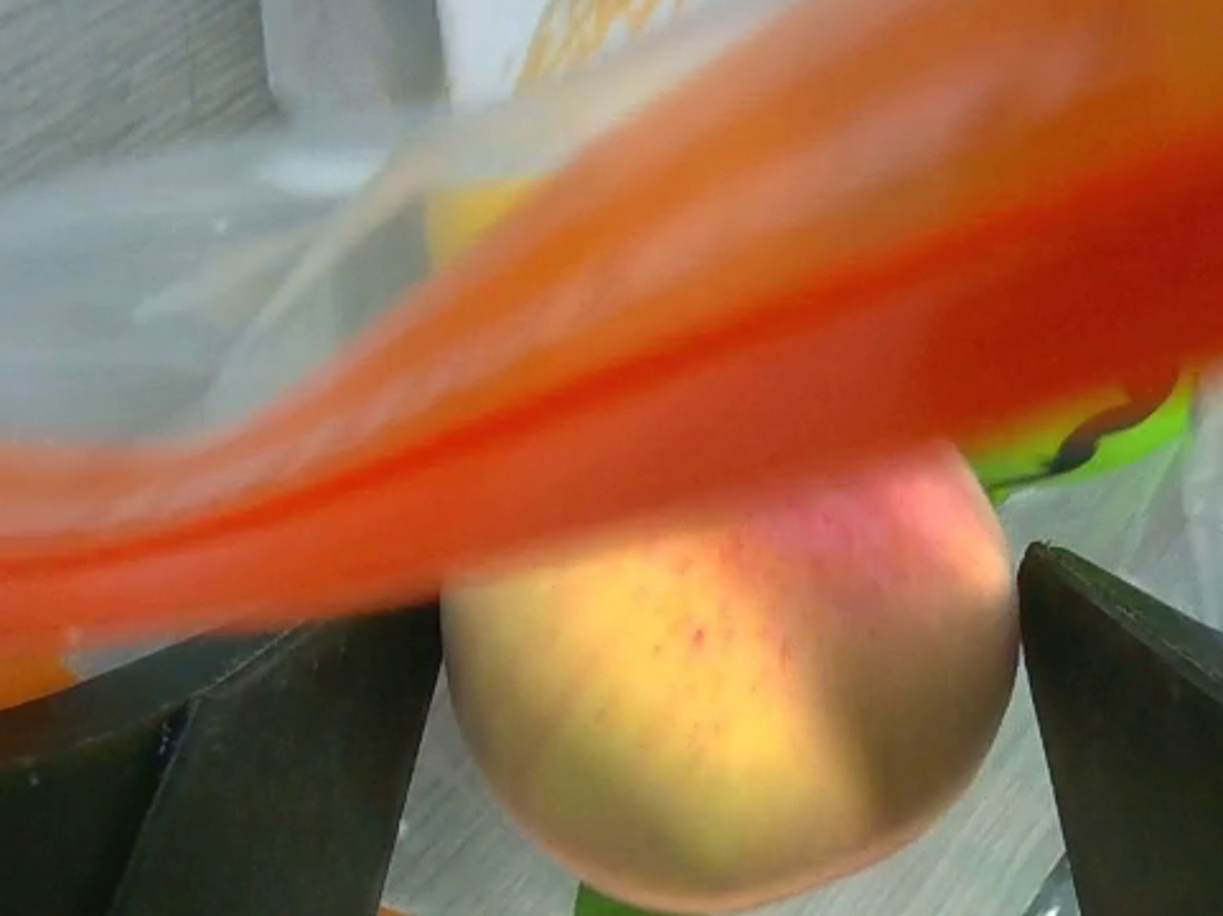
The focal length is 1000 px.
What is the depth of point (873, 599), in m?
0.119
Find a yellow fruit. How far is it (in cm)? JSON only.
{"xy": [720, 711], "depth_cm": 11.4}
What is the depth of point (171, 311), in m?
0.168
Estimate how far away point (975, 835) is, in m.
0.233
